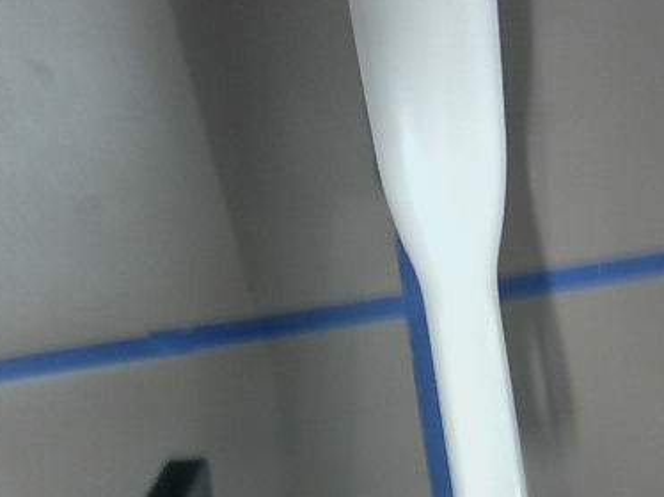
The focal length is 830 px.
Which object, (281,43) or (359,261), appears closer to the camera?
(281,43)

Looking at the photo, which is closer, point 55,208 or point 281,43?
point 281,43

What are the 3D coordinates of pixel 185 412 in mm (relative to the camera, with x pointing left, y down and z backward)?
(56, 63, -321)

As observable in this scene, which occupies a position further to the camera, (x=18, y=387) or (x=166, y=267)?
(x=18, y=387)

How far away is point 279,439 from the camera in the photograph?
12.92 inches

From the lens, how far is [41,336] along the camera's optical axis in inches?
12.04

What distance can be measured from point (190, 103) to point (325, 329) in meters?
0.10

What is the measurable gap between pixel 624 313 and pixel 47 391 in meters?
0.22

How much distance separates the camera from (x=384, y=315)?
1.002 ft

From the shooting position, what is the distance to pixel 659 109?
0.27 meters

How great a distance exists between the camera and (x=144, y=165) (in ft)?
0.92

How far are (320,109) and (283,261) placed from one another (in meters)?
0.06

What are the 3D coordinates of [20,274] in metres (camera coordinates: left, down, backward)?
(0.107, 0.009, -0.295)

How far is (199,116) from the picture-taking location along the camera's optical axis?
272mm

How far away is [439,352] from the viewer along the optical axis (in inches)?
10.66

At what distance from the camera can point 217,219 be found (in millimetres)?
288

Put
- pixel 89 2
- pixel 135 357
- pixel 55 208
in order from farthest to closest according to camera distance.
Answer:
pixel 135 357
pixel 55 208
pixel 89 2

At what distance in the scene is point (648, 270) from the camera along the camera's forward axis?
0.30 meters

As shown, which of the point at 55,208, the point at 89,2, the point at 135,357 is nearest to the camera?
the point at 89,2

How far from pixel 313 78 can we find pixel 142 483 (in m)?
0.18

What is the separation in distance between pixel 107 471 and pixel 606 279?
207mm

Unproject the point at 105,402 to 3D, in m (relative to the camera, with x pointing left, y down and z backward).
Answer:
(0.085, 0.058, -0.318)

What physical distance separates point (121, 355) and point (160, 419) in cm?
3.1
